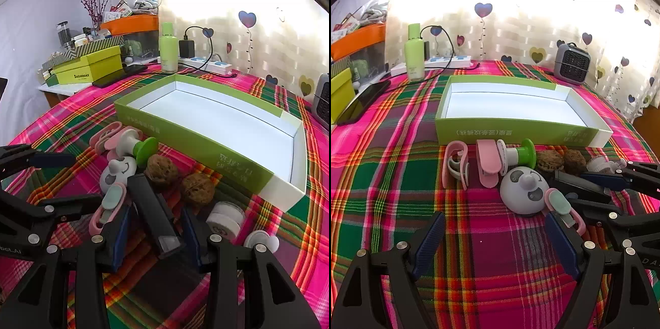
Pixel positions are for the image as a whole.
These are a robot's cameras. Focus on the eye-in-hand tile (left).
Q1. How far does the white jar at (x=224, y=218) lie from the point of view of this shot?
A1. 0.096 metres.

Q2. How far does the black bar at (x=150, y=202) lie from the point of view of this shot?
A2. 0.106 metres.

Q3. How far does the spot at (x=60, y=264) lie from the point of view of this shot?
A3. 0.052 metres.

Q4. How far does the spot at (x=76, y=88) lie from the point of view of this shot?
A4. 0.394 metres.

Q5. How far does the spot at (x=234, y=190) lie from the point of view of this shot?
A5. 0.135 metres.

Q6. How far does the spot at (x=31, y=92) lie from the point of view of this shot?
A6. 0.654 metres.

